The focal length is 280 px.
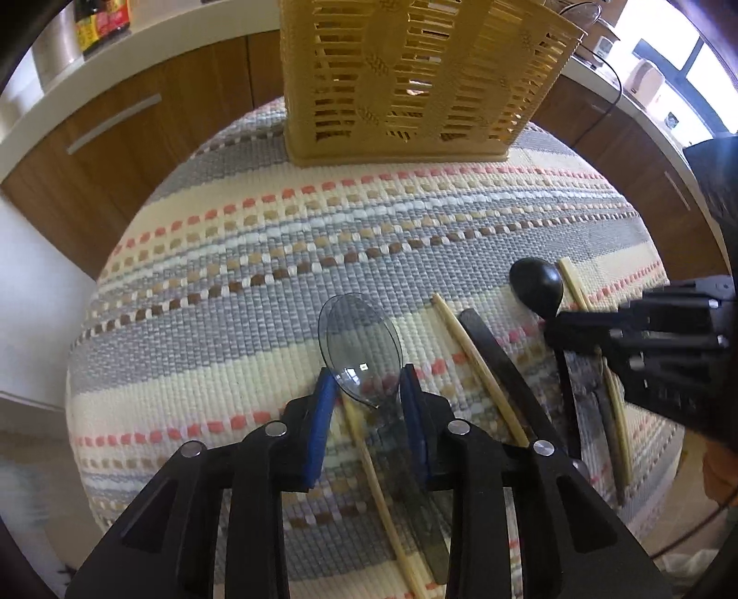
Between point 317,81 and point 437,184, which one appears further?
point 437,184

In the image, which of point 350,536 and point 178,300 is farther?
point 178,300

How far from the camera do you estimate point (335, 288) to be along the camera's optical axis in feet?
0.476

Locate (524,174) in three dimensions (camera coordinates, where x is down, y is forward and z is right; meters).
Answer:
(-0.115, 0.201, 0.135)

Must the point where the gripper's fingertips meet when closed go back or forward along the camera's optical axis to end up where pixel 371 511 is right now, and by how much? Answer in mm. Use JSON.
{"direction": "back", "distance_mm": 20}

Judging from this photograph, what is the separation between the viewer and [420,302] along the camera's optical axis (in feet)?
0.487

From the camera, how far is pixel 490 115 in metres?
0.152

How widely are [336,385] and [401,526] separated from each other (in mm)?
80

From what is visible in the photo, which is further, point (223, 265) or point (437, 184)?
point (437, 184)

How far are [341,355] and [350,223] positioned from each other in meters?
0.077

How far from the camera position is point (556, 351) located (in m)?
0.147

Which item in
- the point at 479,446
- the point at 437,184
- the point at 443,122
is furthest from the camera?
the point at 437,184

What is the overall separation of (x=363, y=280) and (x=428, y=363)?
5.4 centimetres

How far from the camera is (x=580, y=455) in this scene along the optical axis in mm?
127

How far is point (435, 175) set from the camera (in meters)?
0.182

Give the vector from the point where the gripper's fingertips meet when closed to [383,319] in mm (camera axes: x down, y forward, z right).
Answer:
(-29, 9, 8)

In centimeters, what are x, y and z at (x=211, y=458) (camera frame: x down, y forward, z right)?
(4.4, 6.4, -4.5)

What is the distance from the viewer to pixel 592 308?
162mm

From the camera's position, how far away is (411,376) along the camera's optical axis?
0.365 ft

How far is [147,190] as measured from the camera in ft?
0.929

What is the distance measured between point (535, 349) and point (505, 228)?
84mm

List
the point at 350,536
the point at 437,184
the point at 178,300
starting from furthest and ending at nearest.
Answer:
1. the point at 437,184
2. the point at 178,300
3. the point at 350,536

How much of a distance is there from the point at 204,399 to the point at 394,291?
0.113 metres

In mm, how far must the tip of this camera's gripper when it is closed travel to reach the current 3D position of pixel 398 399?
17

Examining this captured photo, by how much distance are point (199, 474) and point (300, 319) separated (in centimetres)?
9.2

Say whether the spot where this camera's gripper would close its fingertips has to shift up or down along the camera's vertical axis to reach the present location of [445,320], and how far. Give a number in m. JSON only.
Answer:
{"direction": "up", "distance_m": 0.027}

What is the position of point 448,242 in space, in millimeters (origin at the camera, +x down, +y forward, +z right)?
(-39, 162, 47)
